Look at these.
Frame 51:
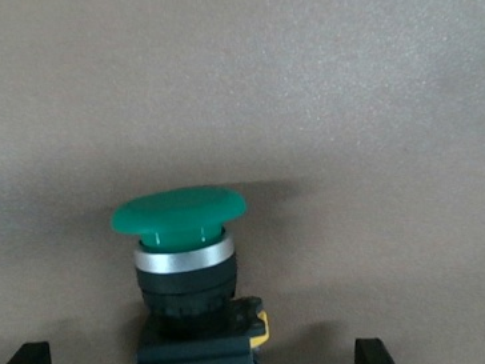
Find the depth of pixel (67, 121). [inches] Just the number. 6.5
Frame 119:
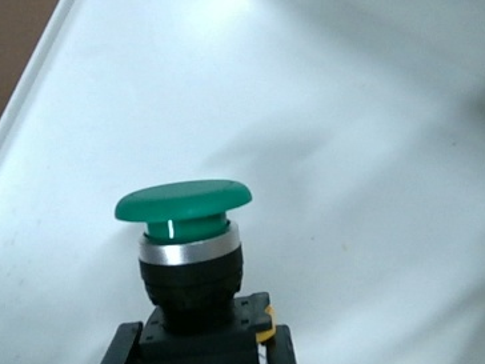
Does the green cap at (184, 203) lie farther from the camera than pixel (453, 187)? No.
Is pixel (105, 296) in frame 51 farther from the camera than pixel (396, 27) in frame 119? No.
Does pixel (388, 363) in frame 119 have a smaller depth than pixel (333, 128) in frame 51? No.
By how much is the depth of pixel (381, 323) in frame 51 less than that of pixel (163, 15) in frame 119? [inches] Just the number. 1.9
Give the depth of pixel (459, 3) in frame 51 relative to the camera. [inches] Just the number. 6.2
